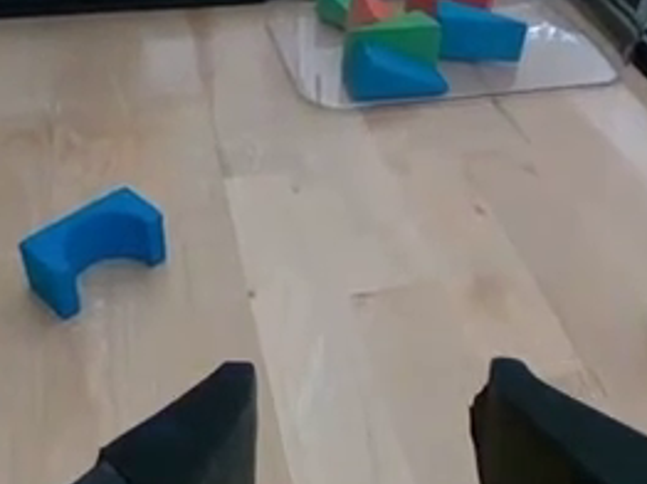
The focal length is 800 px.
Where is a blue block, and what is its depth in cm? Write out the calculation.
Position in the image: (109, 228)
Endpoints: (31, 288), (157, 210)
Size in pixels = sqrt((157 - 31)^2 + (288 - 210)^2) = 148 px
Actual size ≈ 6.7 cm
Depth = focal length * actual size / size in pixels = 800 * 6.7 / 148 = 36.2 cm
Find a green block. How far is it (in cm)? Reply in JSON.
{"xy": [406, 35], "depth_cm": 51.8}
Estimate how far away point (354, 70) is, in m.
0.508
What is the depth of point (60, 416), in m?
0.326
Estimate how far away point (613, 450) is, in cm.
7.8
